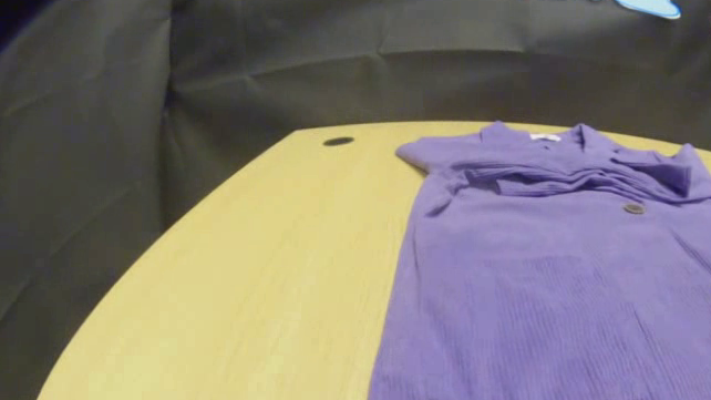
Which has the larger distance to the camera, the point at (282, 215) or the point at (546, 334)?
the point at (282, 215)
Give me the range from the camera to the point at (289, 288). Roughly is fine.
11 inches
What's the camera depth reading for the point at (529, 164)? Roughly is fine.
15 inches
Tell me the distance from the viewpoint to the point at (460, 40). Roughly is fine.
28 inches
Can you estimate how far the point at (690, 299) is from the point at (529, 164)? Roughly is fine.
10 inches
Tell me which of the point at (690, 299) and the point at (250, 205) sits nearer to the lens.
the point at (690, 299)
